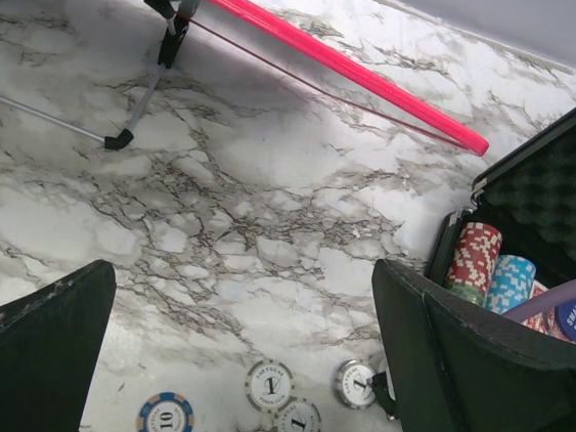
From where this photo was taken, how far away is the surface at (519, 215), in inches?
Around 17.4 inches.
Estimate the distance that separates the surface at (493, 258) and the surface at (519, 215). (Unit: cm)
Around 6.1 centimetres.
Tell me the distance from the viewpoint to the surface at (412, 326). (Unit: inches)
Around 4.5 inches.
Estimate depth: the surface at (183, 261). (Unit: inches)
Around 14.2 inches.
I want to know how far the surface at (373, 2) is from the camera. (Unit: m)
Around 0.541 metres.
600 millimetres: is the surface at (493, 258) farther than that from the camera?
No.
